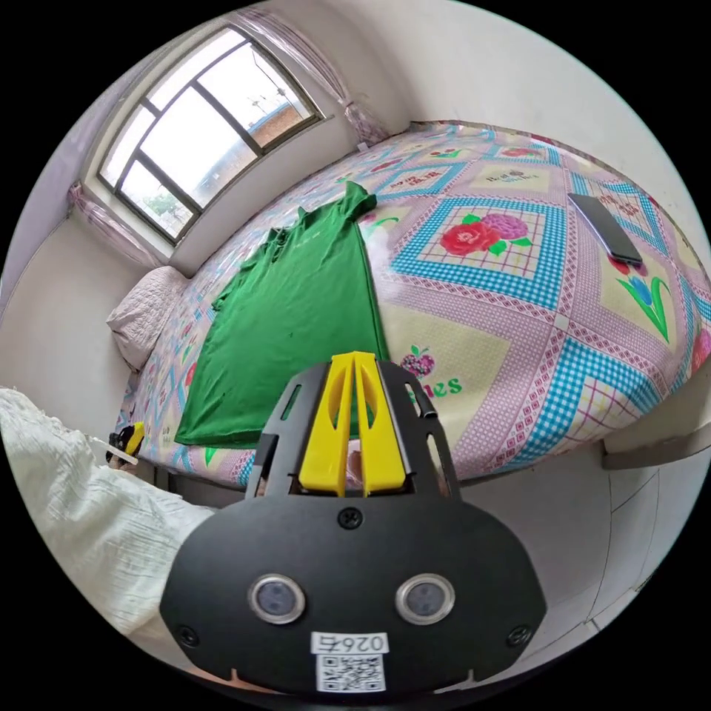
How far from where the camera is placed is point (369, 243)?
0.379 meters

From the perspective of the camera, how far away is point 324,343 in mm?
311

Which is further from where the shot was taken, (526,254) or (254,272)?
(254,272)

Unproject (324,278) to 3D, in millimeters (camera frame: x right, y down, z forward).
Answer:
(-62, -165, 394)

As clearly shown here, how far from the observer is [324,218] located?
57.3 cm

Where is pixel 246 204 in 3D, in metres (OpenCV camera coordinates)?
(-1.012, -1.466, 1.463)

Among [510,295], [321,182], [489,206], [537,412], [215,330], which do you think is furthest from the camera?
[321,182]

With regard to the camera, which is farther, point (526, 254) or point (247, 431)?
point (247, 431)

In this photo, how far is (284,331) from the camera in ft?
1.244

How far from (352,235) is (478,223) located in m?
0.267

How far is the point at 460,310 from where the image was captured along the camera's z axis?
0.749 feet

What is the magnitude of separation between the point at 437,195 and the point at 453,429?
472mm

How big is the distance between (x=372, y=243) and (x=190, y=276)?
8.872ft

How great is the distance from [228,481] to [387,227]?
58.1 cm

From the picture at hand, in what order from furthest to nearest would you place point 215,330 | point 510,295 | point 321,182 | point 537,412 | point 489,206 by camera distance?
1. point 321,182
2. point 215,330
3. point 489,206
4. point 510,295
5. point 537,412

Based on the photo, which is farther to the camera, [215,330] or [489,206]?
[215,330]

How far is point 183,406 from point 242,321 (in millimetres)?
339

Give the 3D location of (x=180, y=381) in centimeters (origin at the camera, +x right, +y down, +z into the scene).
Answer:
(-64.8, 6.9, 61.5)

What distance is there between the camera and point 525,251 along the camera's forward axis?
20.8 centimetres

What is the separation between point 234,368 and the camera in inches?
16.46

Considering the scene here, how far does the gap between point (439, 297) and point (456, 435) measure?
0.170 metres

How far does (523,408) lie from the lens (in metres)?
0.154

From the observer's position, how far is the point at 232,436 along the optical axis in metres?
0.322
